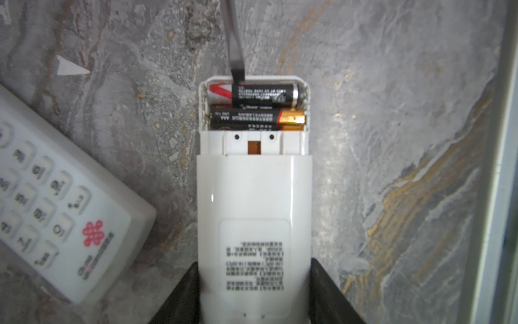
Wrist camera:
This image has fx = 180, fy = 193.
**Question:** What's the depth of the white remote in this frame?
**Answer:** 79 millimetres

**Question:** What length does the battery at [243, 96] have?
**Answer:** 42 millimetres

